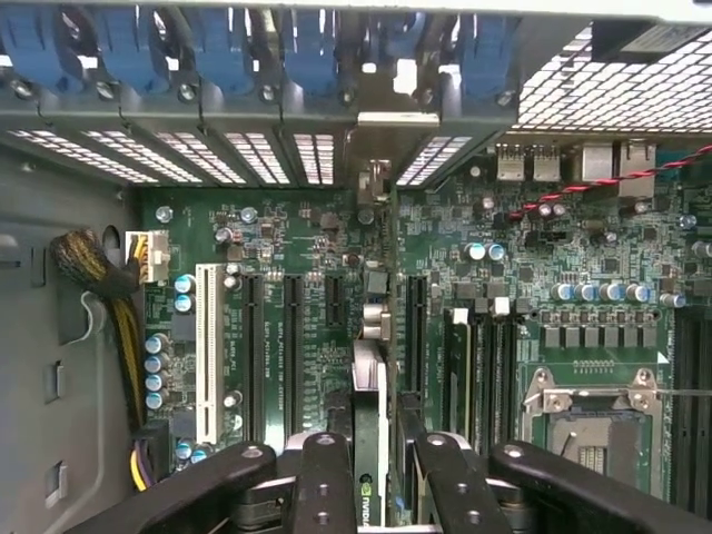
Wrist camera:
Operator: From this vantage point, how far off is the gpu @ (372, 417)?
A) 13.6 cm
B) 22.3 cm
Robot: A
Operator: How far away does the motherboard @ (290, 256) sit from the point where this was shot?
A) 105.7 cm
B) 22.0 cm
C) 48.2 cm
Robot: B
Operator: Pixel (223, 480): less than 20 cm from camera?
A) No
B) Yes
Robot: B
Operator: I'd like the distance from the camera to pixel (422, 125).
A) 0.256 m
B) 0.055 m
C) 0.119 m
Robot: C
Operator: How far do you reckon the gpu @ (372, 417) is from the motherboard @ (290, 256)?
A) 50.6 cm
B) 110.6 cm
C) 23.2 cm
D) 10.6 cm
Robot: D
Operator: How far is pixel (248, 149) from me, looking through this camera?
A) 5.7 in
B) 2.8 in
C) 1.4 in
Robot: A
